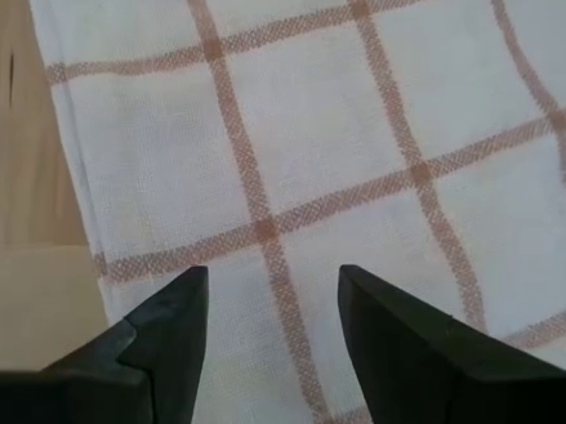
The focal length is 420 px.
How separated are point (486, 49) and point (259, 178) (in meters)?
0.098

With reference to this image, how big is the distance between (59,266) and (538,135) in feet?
0.544

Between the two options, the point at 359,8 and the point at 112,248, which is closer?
the point at 112,248

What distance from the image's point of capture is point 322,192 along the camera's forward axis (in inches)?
5.42

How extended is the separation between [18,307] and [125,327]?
0.068 m

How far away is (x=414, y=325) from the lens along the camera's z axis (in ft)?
0.247

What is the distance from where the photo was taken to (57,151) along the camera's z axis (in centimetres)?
12.4

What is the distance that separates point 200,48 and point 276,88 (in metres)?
0.029

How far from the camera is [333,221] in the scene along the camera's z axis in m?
0.136

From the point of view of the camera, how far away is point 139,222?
12.4cm

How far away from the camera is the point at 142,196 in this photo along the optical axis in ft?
0.414

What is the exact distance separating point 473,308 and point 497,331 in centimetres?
1.0

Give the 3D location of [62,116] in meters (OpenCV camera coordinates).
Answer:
(-0.070, -0.030, 0.127)

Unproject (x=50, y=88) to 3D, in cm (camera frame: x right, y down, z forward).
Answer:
(-7.5, -4.0, 12.8)

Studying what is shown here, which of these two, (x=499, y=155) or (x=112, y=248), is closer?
(x=112, y=248)

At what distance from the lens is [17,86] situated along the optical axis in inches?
4.97

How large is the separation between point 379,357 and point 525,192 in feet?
0.321

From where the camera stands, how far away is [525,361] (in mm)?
65

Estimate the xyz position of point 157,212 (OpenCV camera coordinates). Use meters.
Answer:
(-0.039, 0.000, 0.126)

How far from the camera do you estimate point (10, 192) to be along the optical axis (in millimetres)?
119
